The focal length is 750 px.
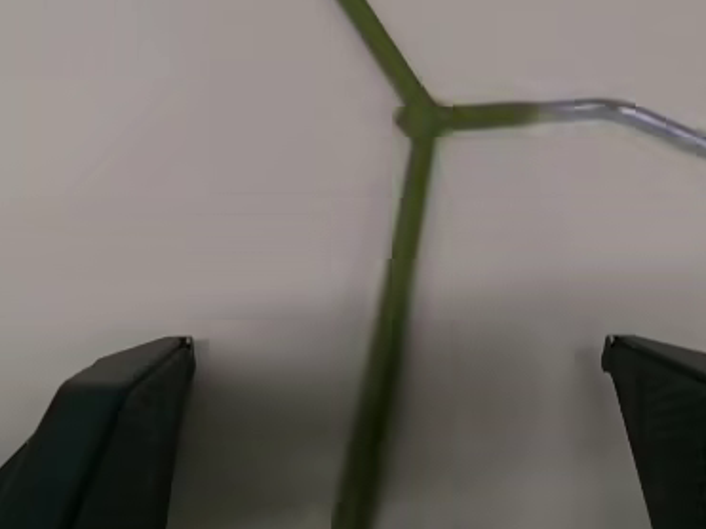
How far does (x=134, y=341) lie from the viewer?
0.10 m

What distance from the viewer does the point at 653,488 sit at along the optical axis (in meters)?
0.09

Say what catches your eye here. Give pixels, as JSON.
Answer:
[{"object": "wire hanger", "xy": [379, 328]}]

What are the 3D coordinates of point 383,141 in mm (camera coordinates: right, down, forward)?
(5, -20, 126)

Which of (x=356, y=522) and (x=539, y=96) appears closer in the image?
(x=356, y=522)

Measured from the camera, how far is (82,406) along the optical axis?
70 millimetres

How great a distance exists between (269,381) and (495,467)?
0.112 feet

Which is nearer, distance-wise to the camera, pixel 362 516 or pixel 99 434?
pixel 99 434

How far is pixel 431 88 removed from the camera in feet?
0.43

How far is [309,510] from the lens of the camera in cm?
9.9

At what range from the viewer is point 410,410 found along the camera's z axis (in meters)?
0.11

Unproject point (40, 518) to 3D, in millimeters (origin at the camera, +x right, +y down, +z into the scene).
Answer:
(-26, 21, 60)

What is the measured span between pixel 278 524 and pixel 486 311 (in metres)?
0.04

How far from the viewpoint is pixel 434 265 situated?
0.12 meters

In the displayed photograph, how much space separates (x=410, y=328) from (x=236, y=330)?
26mm

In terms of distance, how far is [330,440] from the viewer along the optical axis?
103 millimetres

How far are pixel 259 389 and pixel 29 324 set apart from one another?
0.111ft

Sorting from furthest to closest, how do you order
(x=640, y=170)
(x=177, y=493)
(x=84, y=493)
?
(x=640, y=170) > (x=177, y=493) > (x=84, y=493)
